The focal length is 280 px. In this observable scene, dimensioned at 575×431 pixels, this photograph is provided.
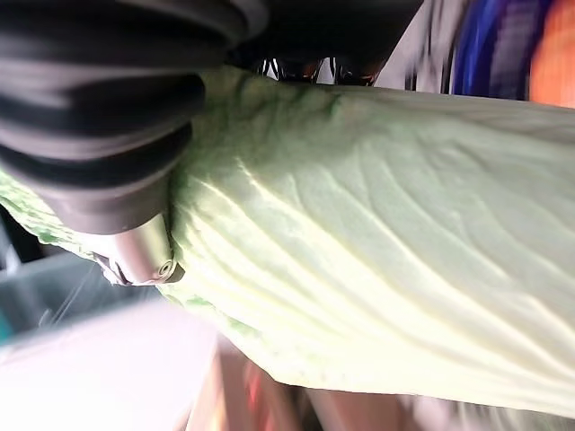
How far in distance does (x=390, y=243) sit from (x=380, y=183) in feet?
0.05

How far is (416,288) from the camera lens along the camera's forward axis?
2.84 inches

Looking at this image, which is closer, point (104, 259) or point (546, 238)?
point (546, 238)

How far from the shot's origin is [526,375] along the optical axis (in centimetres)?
7.2

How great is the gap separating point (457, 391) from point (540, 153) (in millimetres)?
73

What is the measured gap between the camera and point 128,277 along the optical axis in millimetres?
92

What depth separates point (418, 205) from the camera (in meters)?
0.07

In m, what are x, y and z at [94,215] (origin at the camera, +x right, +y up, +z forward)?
(-0.044, 0.003, 0.070)

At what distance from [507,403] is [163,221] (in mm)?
118

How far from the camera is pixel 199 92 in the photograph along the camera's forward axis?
0.06 meters

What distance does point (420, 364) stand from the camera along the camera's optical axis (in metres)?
0.08

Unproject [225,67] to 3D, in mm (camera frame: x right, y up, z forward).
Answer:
(-14, 46, 81)

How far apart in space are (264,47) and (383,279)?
2.63 inches

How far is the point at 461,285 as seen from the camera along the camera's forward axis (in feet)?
0.23

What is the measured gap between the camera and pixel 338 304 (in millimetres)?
82

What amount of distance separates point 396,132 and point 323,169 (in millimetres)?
21

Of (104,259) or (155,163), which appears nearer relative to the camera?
(155,163)

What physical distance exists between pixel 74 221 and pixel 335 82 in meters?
0.09

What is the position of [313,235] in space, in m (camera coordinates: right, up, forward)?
(0.011, -0.002, 0.077)

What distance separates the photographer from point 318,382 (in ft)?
0.35
